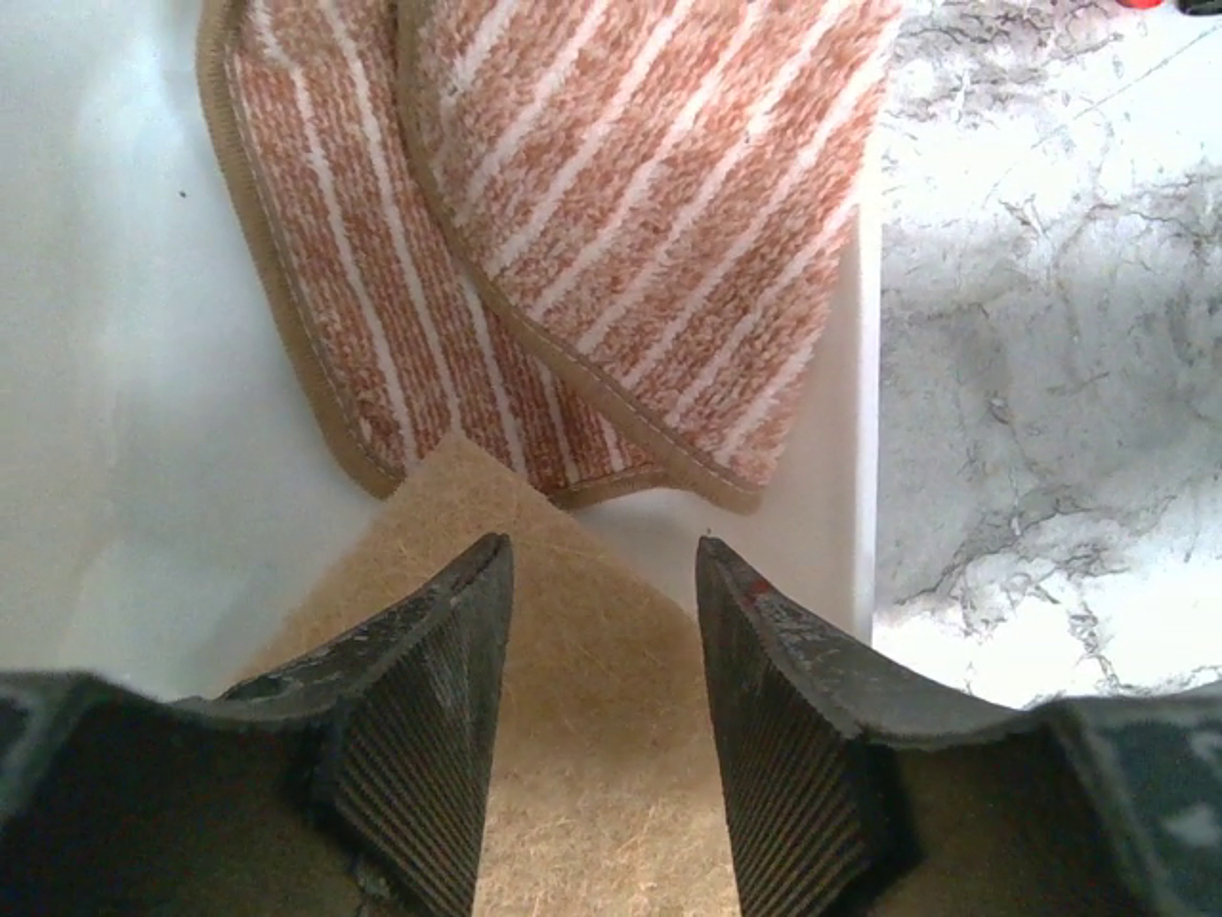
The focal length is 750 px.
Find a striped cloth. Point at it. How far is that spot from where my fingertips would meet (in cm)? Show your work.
Where the fingertips would meet: at (579, 551), depth ≈ 15.0 cm
Striped cloth: at (566, 262), depth ≈ 15.1 cm
Ahead = object depth − fingertip depth = 15.1 − 15.0 = 0.1 cm
Right of the fingertips ≈ -0.3 cm
Down from the fingertips ≈ -5.8 cm
Total distance = √(ahead² + right² + down²) = √(0.1² + (-0.3)² + (-5.8)²) = 5.8 cm
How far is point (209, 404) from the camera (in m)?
0.160
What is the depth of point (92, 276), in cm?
15.1
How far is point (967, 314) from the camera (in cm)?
24.9
